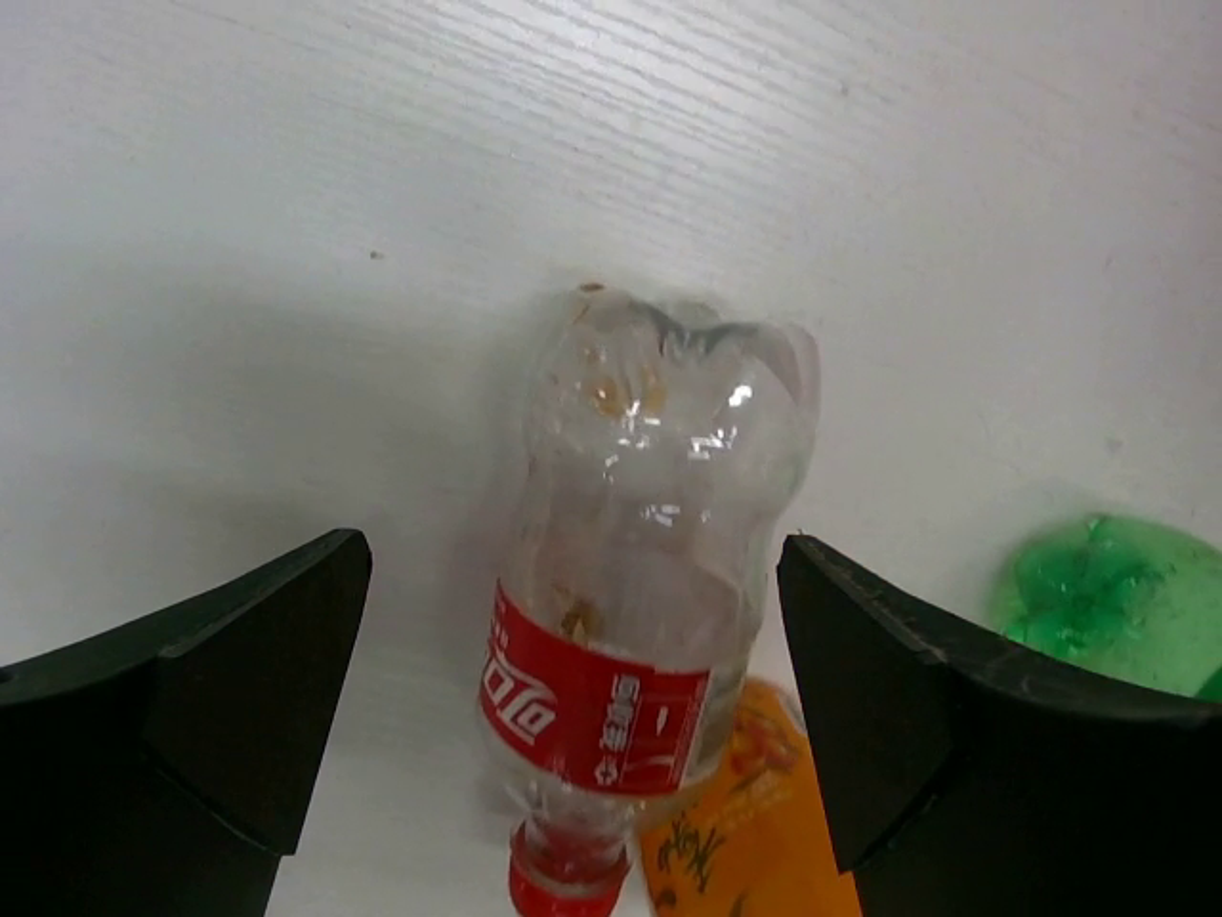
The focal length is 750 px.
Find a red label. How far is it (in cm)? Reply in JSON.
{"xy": [604, 721], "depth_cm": 14.8}
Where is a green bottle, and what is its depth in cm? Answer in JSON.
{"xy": [1110, 593], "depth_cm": 20.0}
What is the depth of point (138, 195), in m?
0.159
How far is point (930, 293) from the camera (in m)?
0.194
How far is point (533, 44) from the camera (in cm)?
16.2
